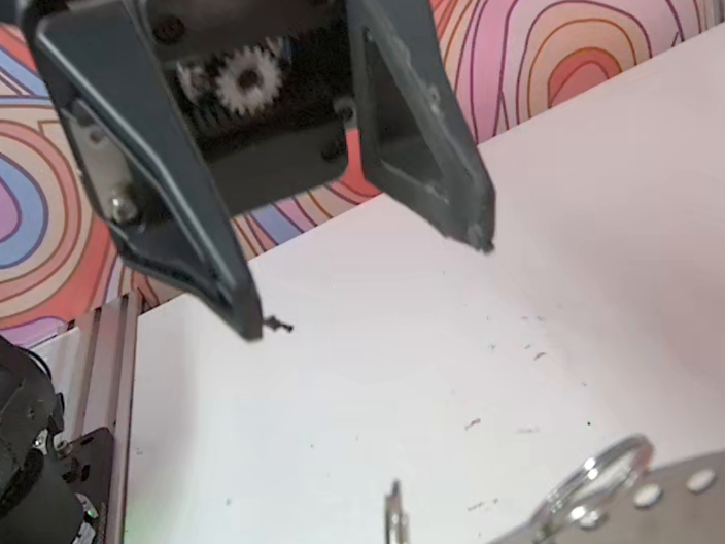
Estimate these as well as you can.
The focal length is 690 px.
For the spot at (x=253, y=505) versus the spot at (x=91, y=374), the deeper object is the spot at (x=91, y=374).
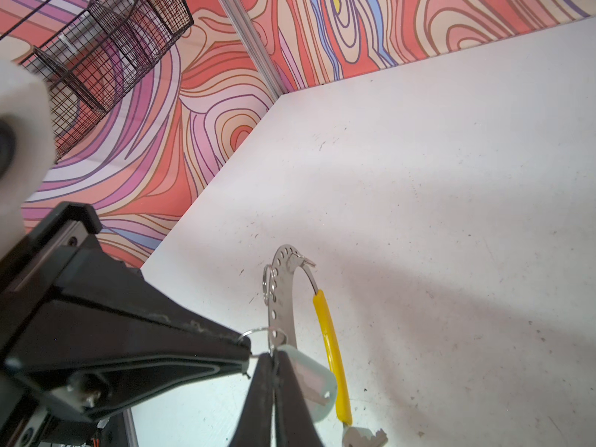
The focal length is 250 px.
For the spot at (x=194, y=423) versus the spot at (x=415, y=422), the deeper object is the spot at (x=194, y=423).
